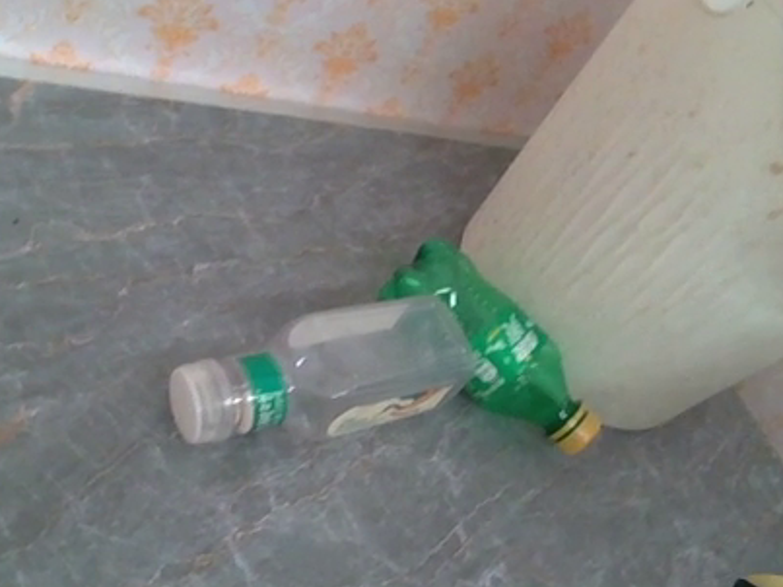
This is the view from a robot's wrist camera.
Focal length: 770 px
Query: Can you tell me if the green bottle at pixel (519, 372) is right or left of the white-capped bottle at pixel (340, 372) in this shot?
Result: right
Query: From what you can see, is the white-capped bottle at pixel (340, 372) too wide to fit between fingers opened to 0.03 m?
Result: yes
